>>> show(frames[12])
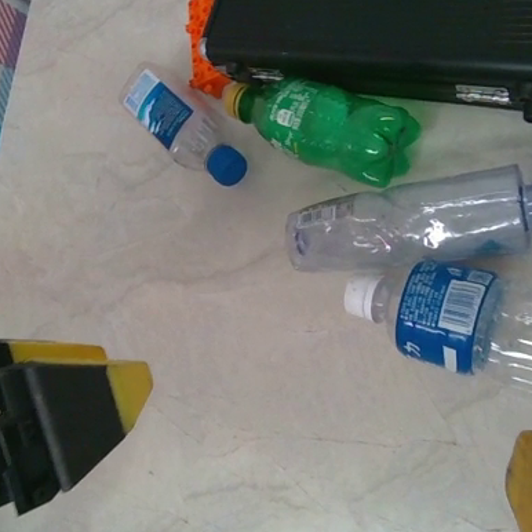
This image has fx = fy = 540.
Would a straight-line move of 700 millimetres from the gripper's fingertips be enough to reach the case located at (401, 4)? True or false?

True.

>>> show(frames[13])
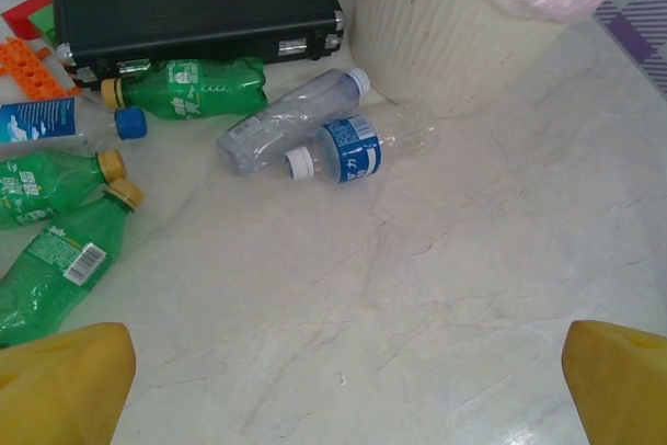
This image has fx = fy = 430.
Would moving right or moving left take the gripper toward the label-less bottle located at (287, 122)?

Left.

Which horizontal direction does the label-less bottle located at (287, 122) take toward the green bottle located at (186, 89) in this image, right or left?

Left.

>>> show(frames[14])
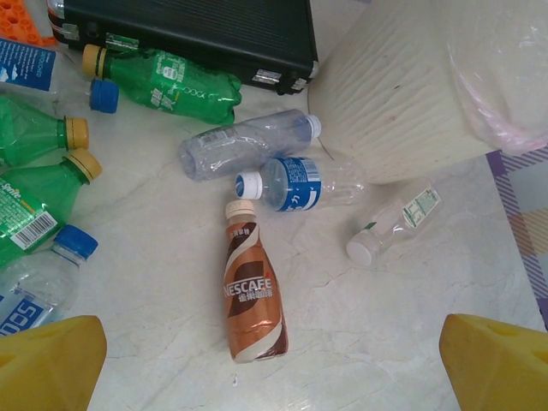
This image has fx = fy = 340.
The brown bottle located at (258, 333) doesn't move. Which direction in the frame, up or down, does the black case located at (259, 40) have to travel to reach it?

Down.

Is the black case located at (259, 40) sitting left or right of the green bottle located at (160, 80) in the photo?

Right.

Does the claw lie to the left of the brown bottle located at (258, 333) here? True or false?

False.

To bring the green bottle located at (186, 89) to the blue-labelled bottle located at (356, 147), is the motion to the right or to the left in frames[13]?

Right.

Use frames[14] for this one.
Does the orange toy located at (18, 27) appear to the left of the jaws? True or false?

True.

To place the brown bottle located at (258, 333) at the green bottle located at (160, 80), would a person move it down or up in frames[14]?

Up.

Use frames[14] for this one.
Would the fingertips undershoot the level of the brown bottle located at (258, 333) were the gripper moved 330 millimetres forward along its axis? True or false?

False.

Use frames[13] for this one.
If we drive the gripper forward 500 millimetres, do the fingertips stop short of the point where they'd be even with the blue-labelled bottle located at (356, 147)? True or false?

False.

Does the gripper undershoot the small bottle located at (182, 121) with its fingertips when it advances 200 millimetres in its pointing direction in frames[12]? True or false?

True.

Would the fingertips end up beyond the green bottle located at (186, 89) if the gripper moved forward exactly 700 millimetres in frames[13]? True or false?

True.

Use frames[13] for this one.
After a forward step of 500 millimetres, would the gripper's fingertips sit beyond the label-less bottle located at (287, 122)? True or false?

True.

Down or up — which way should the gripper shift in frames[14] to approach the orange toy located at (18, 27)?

Up.

